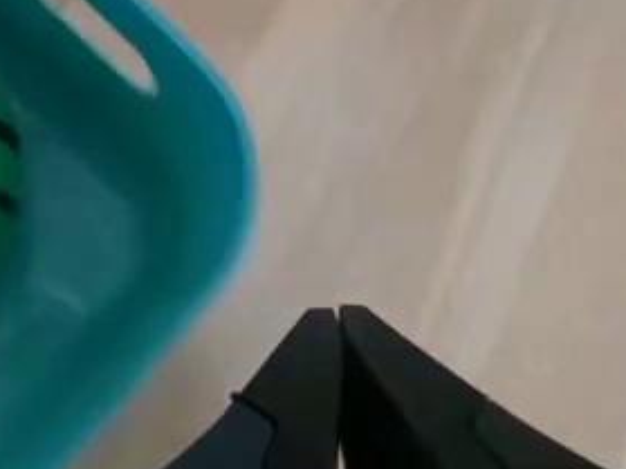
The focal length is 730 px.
depth at point column 142, row 142: 15.8 centimetres
distance from point column 544, row 39 to point column 485, row 313: 8.3 centimetres
measured depth of point column 544, row 39: 21.4 centimetres
point column 584, row 66 depth: 21.7 centimetres
d(point column 212, row 149, point column 189, row 221): 2.7 centimetres
estimated depth of point column 189, row 221: 15.6 centimetres
camera-to-point column 481, row 41 distance: 20.8 centimetres
